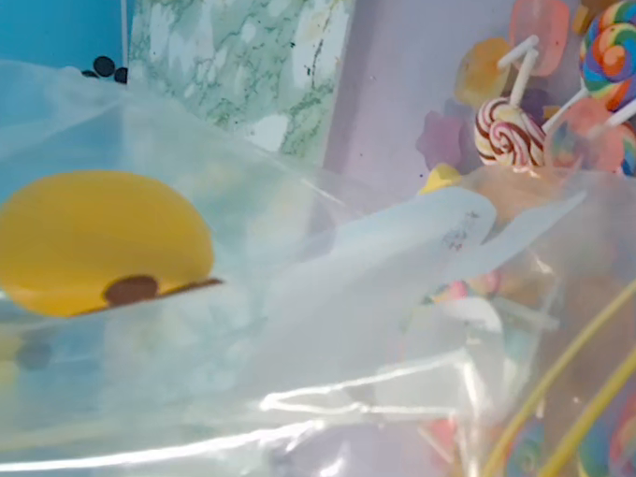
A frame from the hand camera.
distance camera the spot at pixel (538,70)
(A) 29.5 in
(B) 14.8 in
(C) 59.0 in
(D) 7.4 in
(D) 7.4 in
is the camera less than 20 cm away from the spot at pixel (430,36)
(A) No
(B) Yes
(A) No
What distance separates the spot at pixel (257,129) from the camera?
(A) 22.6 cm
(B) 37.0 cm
(B) 37.0 cm
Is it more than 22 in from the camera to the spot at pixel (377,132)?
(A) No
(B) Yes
(A) No
